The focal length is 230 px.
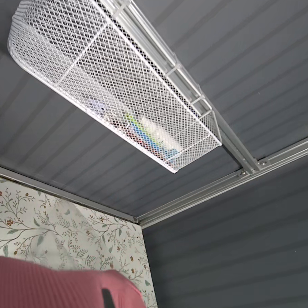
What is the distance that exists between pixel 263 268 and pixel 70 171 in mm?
615

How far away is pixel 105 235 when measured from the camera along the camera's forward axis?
744 millimetres

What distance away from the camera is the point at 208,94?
1.832 ft

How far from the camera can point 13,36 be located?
0.250 meters

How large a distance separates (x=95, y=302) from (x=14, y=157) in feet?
1.885

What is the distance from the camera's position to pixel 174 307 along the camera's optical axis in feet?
2.666

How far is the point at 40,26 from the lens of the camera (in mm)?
251

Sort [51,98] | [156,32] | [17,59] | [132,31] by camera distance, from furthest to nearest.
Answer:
[51,98]
[156,32]
[132,31]
[17,59]

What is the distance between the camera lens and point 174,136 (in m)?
0.433

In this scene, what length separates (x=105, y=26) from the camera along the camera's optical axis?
254mm

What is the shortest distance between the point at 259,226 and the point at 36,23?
78.4 centimetres

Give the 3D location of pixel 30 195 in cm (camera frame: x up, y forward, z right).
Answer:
(-10.5, 55.9, -33.4)

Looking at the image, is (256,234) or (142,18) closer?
(142,18)

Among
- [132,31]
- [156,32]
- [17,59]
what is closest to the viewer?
[17,59]

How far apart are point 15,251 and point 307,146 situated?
84.2cm

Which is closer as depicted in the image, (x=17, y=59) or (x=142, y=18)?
(x=17, y=59)

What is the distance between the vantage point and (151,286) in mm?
822

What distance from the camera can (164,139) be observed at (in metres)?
0.433

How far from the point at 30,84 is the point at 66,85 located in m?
0.178

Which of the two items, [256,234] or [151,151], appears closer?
[151,151]

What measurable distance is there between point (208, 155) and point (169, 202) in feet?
0.931

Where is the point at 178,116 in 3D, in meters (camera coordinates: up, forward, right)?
(0.055, 0.391, 0.034)

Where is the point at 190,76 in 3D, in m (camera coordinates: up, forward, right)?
(0.137, 0.485, 0.061)
